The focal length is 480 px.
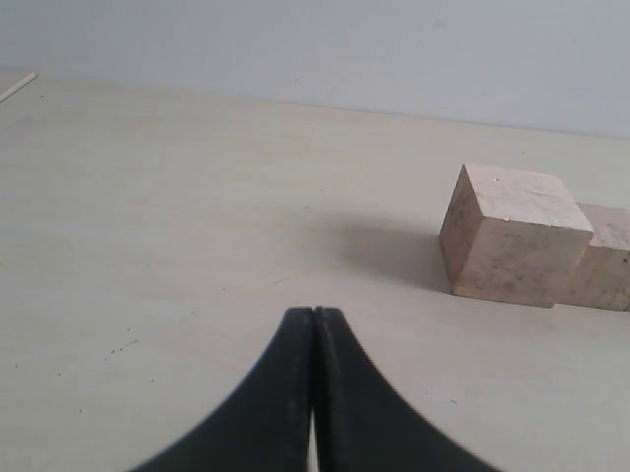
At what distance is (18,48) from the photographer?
2.177ft

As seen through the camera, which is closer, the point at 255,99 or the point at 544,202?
the point at 544,202

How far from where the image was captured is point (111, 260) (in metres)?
0.383

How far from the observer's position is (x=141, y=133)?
22.01 inches

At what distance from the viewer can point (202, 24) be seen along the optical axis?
62.3 cm

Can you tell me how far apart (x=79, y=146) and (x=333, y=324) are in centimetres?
49.7

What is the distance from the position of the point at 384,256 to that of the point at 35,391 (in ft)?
0.868

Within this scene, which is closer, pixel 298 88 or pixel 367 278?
pixel 367 278

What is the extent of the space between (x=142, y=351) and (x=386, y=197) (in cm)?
27.7

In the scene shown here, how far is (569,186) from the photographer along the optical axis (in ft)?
1.791

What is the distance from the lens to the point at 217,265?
386mm

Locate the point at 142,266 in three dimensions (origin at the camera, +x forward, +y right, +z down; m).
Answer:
(0.378, -0.133, 0.041)

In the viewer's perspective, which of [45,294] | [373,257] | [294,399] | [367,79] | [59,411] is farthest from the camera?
[367,79]

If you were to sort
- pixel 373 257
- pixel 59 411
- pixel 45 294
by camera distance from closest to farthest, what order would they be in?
pixel 59 411, pixel 45 294, pixel 373 257

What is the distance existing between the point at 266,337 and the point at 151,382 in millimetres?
76

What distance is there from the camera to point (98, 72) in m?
0.667

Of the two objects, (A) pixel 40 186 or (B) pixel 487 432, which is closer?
(B) pixel 487 432

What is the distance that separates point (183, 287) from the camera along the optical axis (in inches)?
14.36

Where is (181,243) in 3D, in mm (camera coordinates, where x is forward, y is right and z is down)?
(405, -110, 24)

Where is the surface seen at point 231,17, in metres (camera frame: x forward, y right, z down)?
(0.616, -0.103, -0.249)

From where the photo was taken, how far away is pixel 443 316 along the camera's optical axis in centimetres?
36.0

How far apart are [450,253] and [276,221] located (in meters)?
0.155

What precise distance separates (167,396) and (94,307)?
0.314ft
